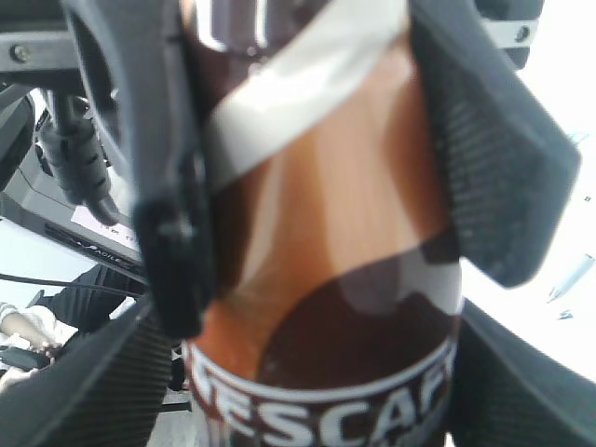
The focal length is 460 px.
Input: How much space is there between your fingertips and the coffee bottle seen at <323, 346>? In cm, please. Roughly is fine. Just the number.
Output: 5
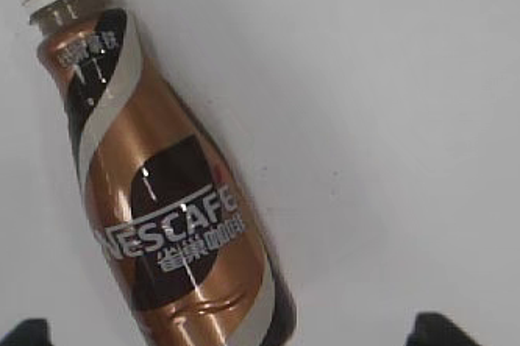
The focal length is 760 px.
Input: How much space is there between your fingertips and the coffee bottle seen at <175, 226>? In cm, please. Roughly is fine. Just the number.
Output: 14
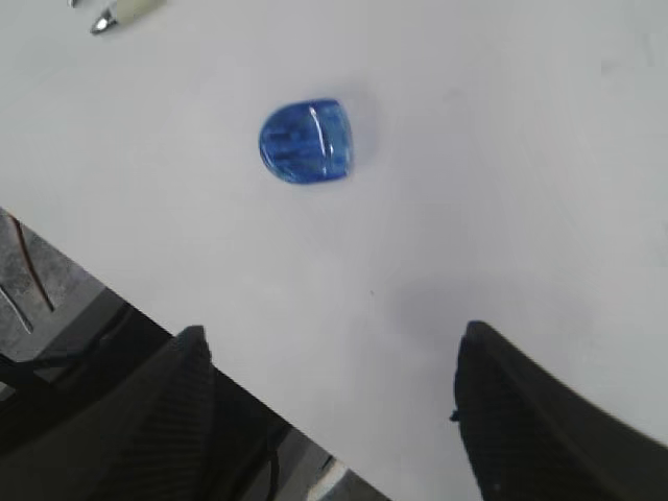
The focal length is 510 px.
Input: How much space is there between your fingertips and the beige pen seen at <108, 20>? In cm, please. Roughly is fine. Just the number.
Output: 21
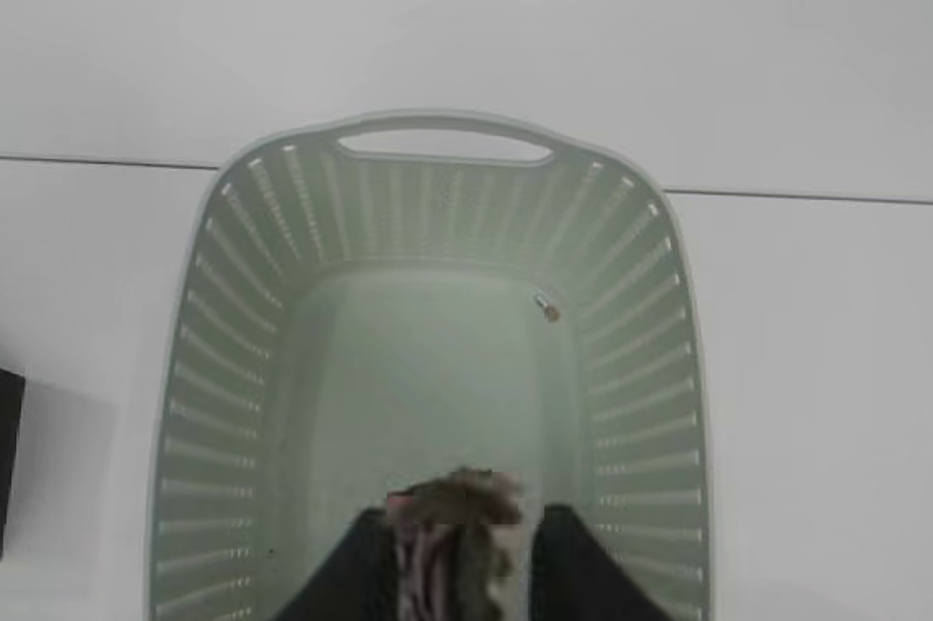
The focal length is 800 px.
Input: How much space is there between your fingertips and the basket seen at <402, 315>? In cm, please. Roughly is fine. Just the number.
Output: 22
